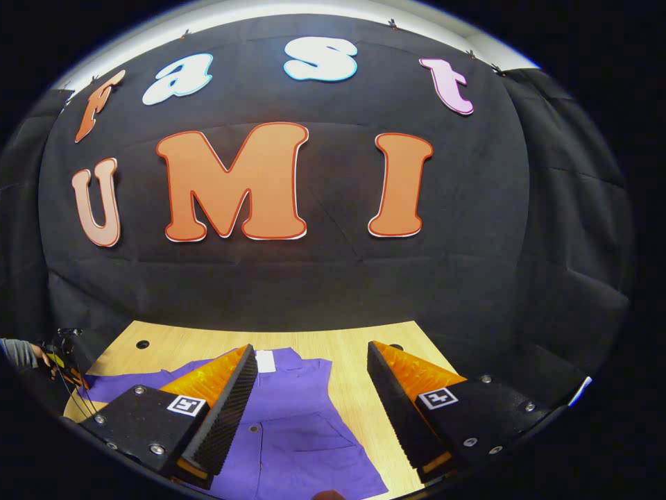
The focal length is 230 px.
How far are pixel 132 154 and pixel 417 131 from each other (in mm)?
743

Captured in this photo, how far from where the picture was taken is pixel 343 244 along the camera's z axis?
0.560m

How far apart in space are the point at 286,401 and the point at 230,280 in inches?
15.03

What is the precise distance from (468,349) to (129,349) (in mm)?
1346

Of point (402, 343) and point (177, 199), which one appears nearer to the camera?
point (177, 199)

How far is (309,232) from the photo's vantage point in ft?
1.728

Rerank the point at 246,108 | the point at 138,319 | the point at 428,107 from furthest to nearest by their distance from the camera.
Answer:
the point at 138,319 > the point at 428,107 > the point at 246,108

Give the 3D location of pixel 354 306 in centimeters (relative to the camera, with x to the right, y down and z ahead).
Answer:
(7.2, 20.0, 67.6)

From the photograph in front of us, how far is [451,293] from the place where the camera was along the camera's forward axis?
72.4 centimetres

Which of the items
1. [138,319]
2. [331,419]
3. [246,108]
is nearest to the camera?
[331,419]

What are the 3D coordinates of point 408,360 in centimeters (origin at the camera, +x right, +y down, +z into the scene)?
(4.7, 7.2, 11.2)

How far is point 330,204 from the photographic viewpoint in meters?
0.507

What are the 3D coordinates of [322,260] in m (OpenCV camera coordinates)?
(-0.026, 0.031, 0.572)

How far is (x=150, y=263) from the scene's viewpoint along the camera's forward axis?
0.471m

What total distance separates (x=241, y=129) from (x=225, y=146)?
5.6 centimetres

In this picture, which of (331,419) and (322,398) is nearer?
(331,419)

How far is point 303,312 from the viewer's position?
0.652 meters

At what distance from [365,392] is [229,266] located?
1.662 ft

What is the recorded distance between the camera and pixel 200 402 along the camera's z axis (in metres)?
0.058

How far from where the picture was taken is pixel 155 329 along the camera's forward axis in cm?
56.5

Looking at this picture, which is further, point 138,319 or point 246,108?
point 138,319

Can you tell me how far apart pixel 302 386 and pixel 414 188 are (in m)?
0.626

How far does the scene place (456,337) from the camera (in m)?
0.768
